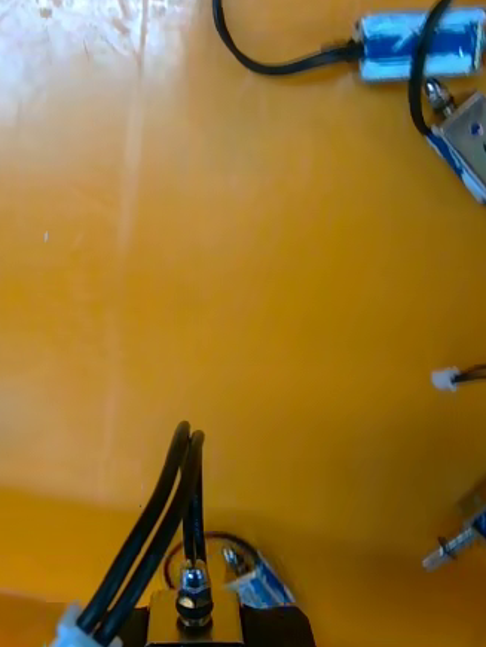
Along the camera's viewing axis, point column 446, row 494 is 8.1 in out.
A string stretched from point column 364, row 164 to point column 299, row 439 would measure 3.6 in.
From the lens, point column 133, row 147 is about 6.8 in away.
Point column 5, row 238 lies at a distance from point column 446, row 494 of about 6.8 in.
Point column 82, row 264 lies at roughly 7.3 in from the camera.
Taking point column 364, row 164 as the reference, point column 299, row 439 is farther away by 1.1 in.
